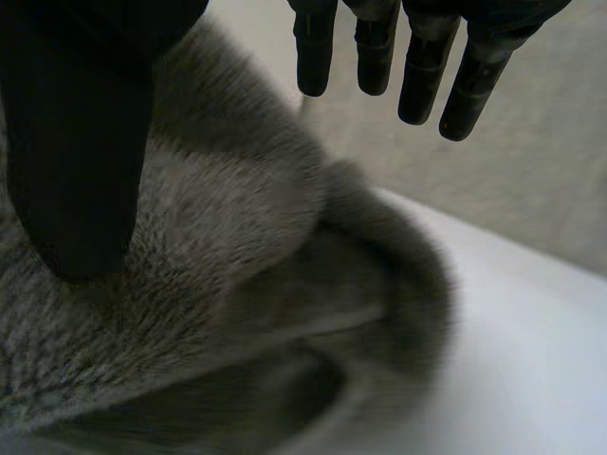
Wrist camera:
distance from camera to the white table at (531, 360)? In centimetres, please. Leave out the unit.
30.3
What's the distance from my viewpoint to the surface at (467, 266)? In centimetres, please. Leave out the unit.
45.4
Estimate depth: the surface at (542, 325). In centimetres, please. Leave out the unit.
35.4
How far away does the surface at (485, 274) sit from the point where this was shot? In centimetres, please. Leave out the unit.
44.1
Depth reading at the surface at (579, 275)? In centimetres, please. Leave out the unit.
46.5
